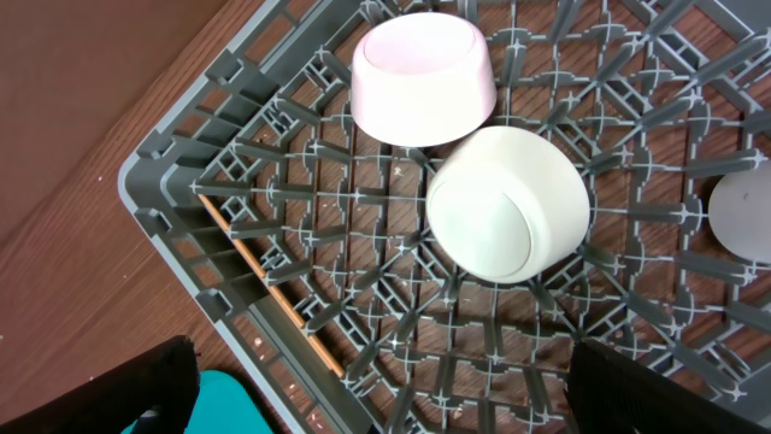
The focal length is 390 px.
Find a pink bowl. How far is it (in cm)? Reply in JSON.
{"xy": [422, 77], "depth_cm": 26.2}
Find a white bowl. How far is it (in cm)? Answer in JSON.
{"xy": [508, 205], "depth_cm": 24.9}
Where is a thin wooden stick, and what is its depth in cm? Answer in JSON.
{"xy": [292, 312], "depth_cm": 39.2}
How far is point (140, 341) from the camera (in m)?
0.474
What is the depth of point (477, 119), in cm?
28.4
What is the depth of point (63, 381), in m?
0.505
